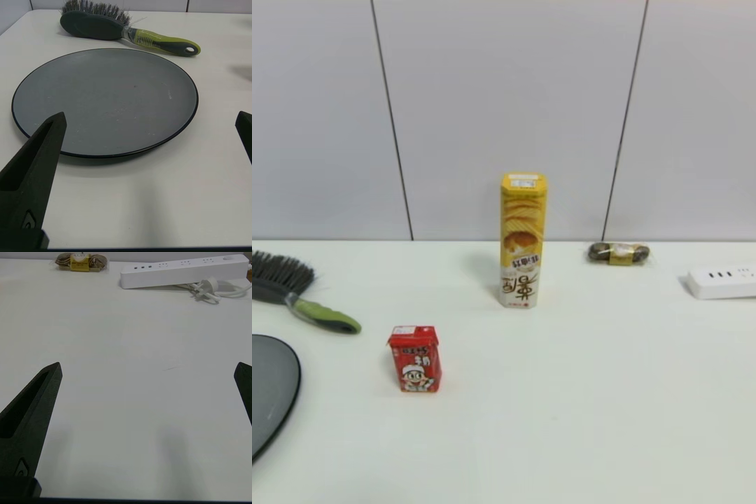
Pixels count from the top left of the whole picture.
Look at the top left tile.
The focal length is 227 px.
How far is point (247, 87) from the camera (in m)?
0.329
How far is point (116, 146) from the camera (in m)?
0.227
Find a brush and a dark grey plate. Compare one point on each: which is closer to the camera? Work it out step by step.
Brush: at (126, 31), depth ~ 41.5 cm
Dark grey plate: at (105, 98), depth ~ 29.2 cm
Comparison: 29.2 < 41.5
Closer: dark grey plate
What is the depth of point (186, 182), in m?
0.208
